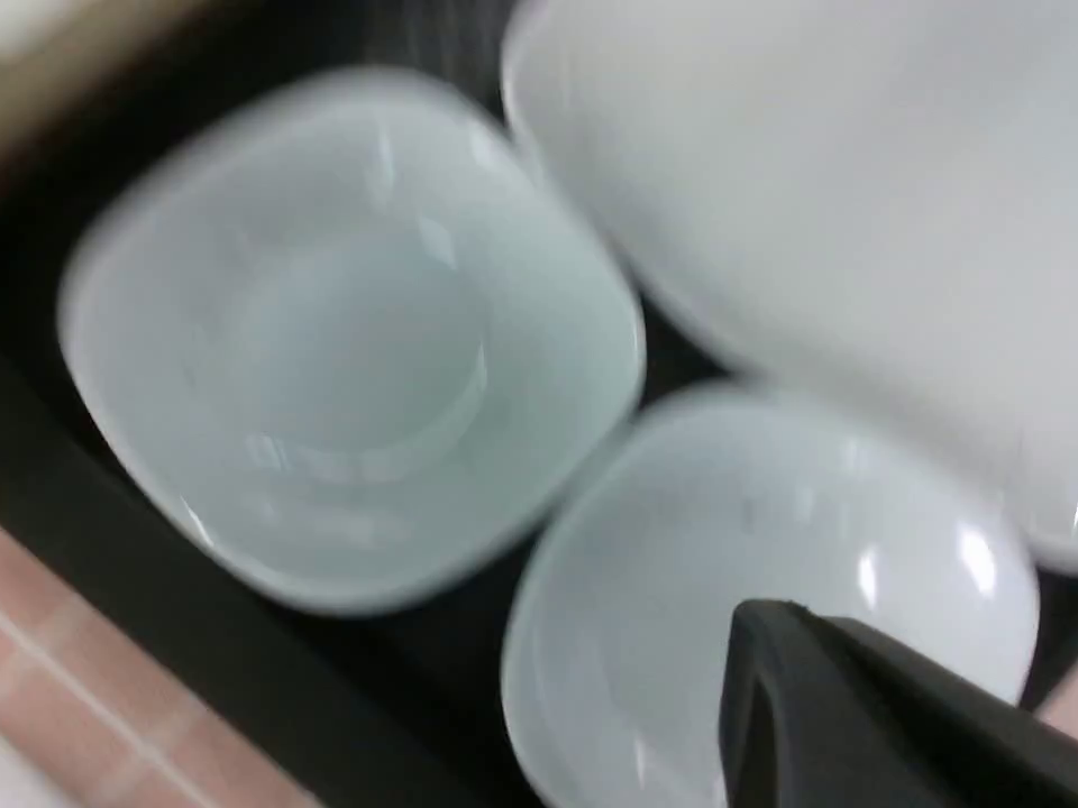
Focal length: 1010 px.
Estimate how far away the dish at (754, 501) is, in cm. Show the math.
Physical span ≈ 14.1 cm
Edge pixels: (503, 669), (987, 498)
Apparent span = √((987 − 503)² + (669 − 498)²) = 513 px
Distance from the camera = focal length × physical span ÷ apparent span = 1010 × 14.1 ÷ 513 = 27.8 cm
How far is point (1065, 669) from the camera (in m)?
0.282
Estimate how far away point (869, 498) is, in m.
0.271
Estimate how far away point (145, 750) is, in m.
0.251
